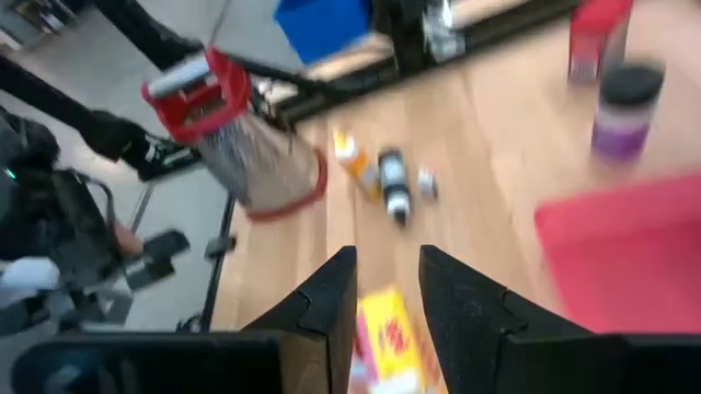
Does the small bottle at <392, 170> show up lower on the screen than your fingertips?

no

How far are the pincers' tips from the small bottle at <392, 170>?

363 millimetres

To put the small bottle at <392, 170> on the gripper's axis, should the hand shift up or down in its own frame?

down

